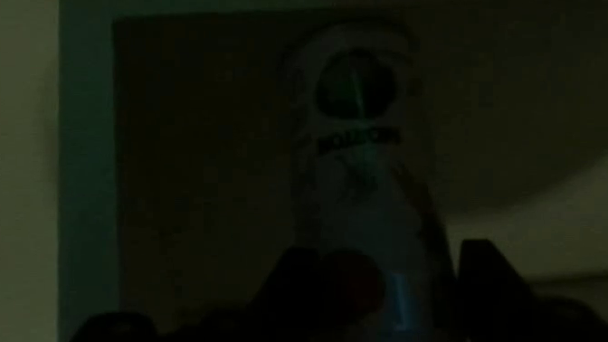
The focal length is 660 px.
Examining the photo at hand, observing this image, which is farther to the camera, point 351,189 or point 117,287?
point 351,189

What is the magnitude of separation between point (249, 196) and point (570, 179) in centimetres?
16.7

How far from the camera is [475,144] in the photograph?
0.28m

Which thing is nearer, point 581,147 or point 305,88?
point 305,88

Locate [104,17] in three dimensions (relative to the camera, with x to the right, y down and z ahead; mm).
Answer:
(-51, -39, 168)

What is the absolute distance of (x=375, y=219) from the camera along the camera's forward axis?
0.16m

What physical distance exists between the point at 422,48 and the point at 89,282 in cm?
12.2

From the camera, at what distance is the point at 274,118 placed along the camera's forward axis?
8.85 inches

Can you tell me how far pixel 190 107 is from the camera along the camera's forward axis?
0.689 ft

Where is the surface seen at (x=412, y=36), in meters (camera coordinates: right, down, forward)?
(0.031, -0.039, 0.194)

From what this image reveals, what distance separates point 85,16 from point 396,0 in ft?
0.27

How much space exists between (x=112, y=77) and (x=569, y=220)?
0.32 metres

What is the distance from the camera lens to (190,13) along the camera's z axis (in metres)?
0.17

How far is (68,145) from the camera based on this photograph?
153 mm

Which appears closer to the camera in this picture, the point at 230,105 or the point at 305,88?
the point at 305,88

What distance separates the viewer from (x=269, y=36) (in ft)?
0.60

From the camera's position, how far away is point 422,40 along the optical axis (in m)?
0.20
